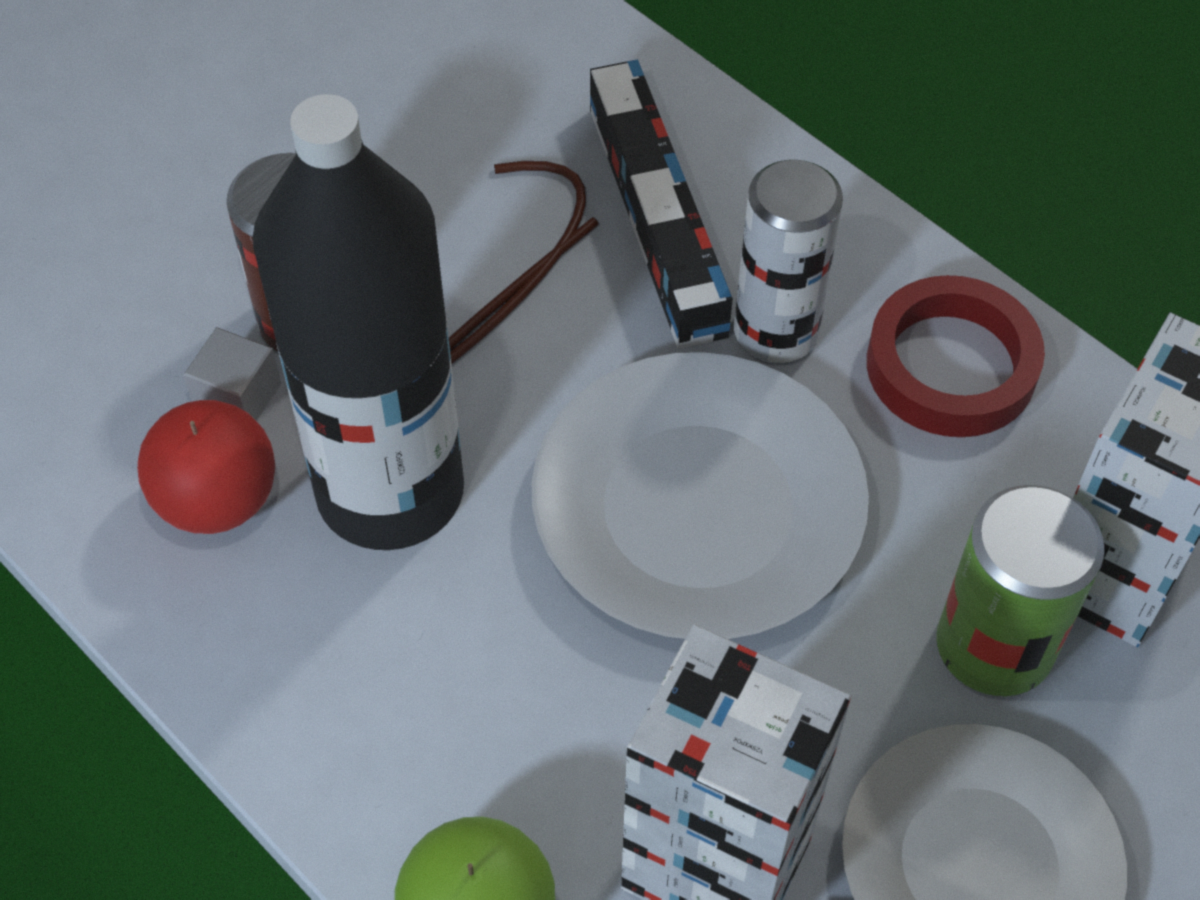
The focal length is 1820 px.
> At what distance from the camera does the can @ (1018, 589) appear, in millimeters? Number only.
900
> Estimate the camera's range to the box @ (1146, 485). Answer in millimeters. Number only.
904
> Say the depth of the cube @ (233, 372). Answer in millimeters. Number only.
1067
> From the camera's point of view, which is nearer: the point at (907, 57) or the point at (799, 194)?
point at (799, 194)
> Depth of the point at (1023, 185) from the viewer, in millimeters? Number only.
2346
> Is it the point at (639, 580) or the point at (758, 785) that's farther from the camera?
point at (639, 580)
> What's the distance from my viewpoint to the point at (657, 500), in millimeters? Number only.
1061
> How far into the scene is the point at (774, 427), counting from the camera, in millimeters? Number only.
1083
